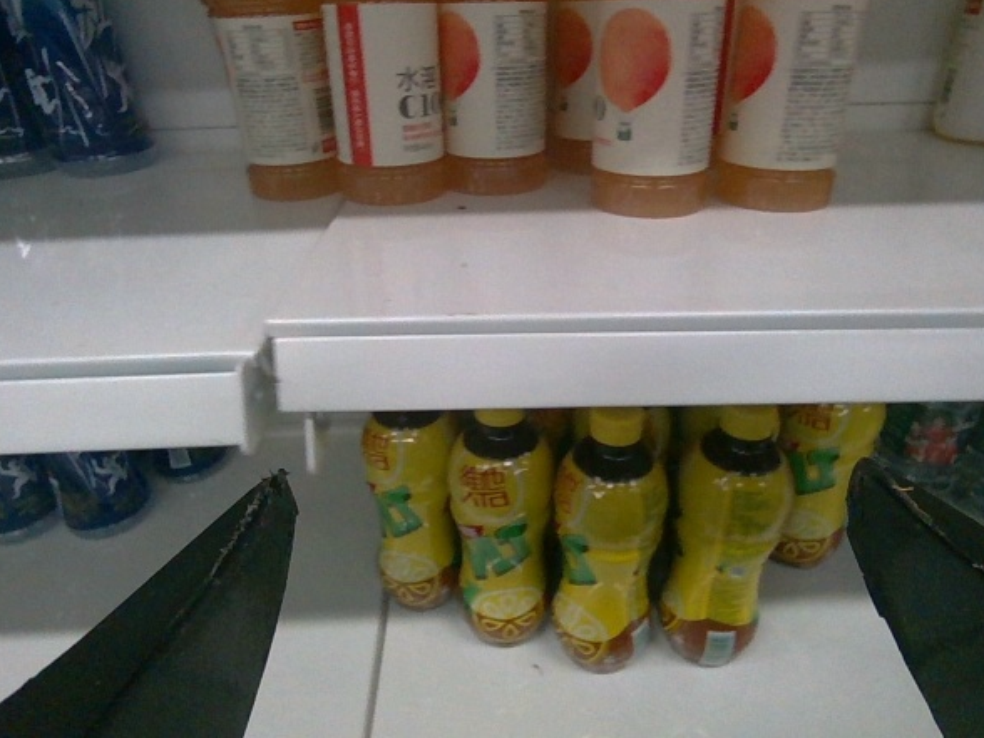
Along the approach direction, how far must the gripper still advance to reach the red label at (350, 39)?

approx. 0.311 metres

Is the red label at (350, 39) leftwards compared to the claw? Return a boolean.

true

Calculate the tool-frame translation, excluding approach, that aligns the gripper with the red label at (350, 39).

left by 0.089 metres / up by 0.034 metres

